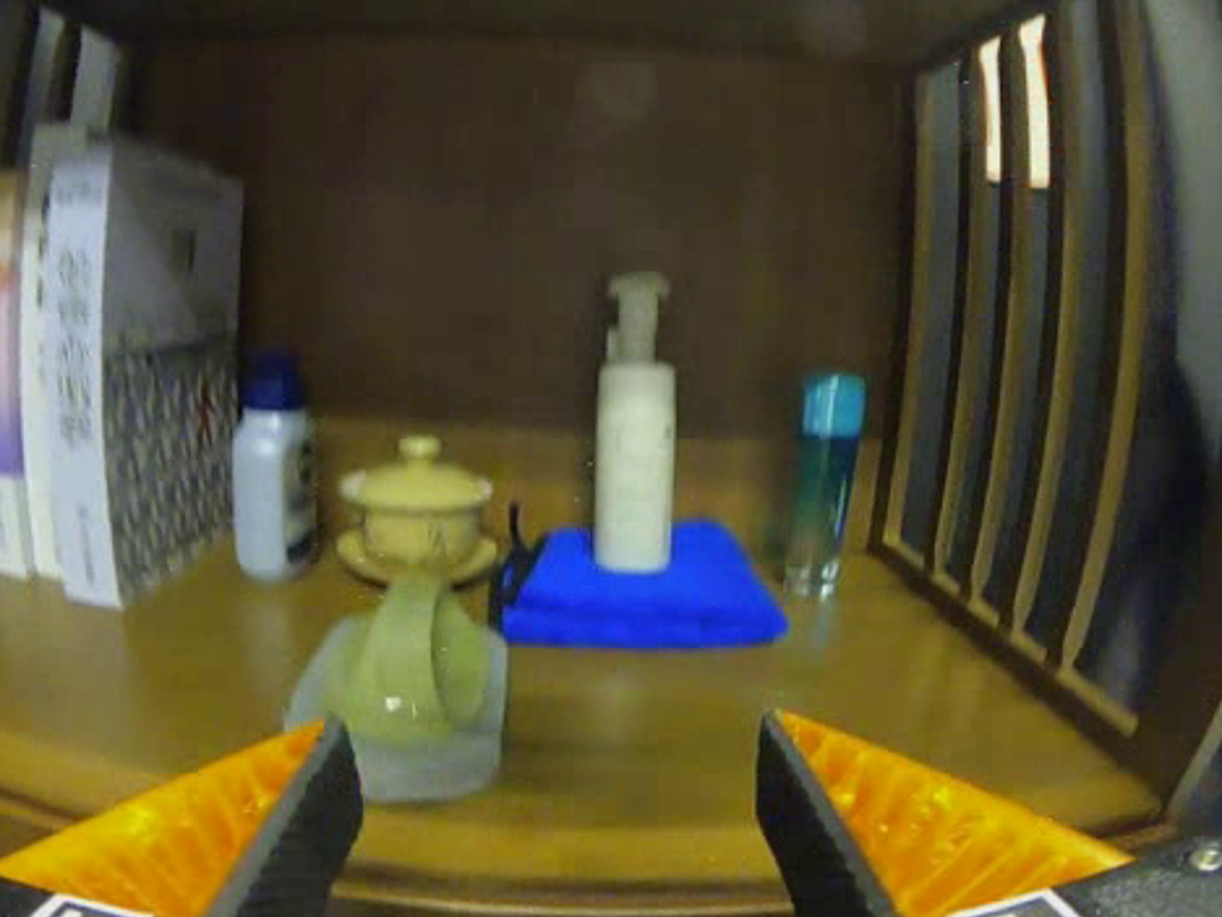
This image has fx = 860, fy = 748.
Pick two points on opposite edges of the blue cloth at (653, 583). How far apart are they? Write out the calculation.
Real size ≈ 12.0 cm
Opposite edges: (523, 583), (761, 583)
Apparent size = 761 − 523 = 238 px
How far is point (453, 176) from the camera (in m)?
0.517
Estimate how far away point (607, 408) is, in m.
0.458
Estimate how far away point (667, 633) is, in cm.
37.7
